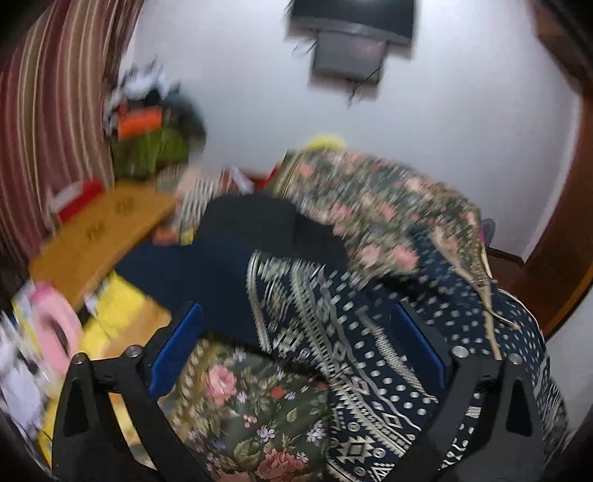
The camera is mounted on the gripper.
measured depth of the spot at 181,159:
1400 millimeters.
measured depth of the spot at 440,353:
67 millimeters.
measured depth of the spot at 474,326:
250 millimeters.
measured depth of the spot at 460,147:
1111 millimeters.
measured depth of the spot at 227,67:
1099 millimeters.
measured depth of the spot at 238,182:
873 millimeters.
